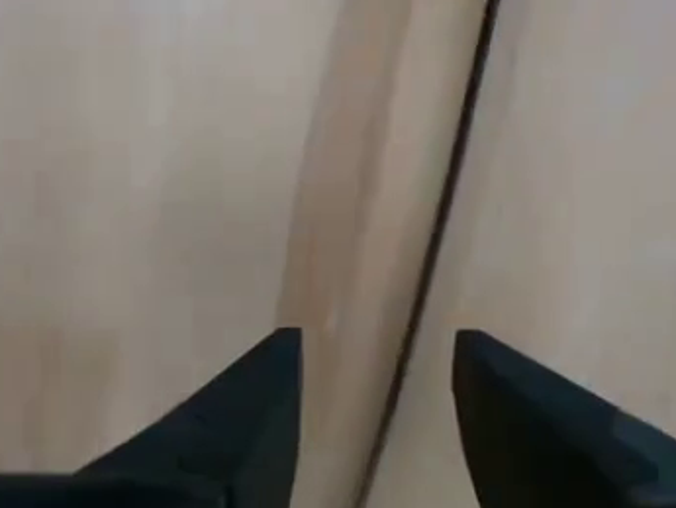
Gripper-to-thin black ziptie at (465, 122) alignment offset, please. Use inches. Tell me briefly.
Move the gripper 0.7 inches right and 1.4 inches up.
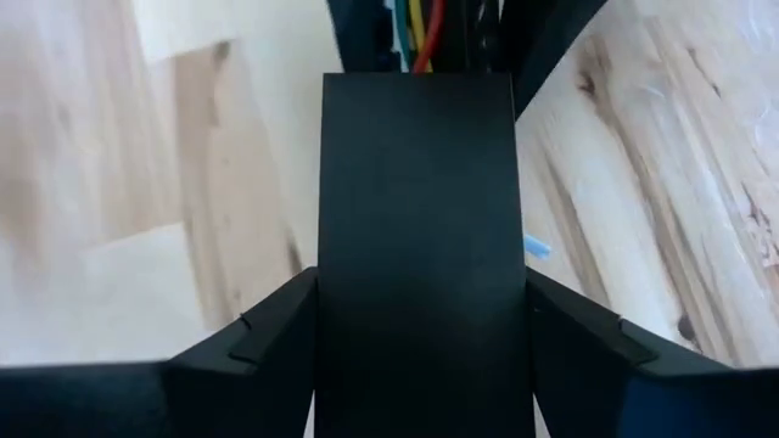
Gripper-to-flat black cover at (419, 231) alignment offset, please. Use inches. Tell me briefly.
Move the gripper 0.1 inches left and 0.8 inches up.
